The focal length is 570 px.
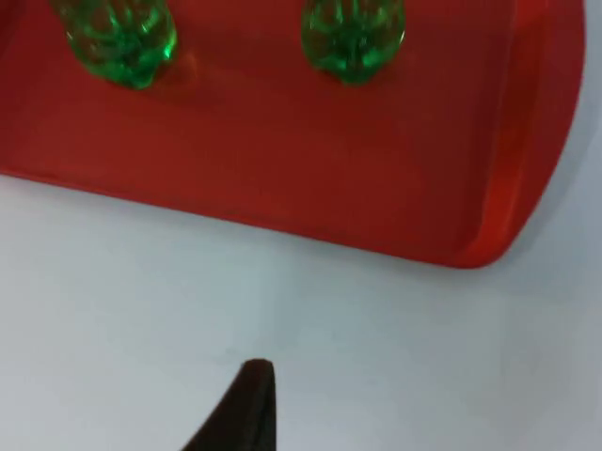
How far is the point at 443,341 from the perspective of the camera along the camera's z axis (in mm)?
306

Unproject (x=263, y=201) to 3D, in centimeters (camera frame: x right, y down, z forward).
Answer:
(-2.1, -2.3, 33.1)

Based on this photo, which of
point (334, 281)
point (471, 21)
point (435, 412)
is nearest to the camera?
point (435, 412)

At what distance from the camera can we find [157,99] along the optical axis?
0.355 meters

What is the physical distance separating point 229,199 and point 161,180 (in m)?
0.043

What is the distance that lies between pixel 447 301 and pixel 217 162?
154 mm

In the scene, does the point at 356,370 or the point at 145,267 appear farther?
the point at 145,267

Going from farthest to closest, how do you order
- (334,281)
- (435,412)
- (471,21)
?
(471,21) > (334,281) > (435,412)

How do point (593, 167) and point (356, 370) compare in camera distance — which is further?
point (593, 167)

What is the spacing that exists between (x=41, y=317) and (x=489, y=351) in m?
0.244

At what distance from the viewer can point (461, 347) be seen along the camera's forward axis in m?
0.305

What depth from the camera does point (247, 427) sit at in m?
0.085

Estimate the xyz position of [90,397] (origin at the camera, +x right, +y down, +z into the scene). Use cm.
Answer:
(-11.1, 8.3, 30.6)

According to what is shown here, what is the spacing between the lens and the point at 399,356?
1.000ft

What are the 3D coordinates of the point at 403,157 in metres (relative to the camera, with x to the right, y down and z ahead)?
(0.061, -0.050, 0.337)

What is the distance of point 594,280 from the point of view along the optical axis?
312mm

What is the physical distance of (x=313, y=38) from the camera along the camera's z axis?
33.7 centimetres

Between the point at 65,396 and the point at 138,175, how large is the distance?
12.9 cm

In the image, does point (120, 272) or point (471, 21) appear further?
point (471, 21)

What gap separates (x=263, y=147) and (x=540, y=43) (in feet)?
0.568

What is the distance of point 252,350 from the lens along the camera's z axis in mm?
309

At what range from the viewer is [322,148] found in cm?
34.1

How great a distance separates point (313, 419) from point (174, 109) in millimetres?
200
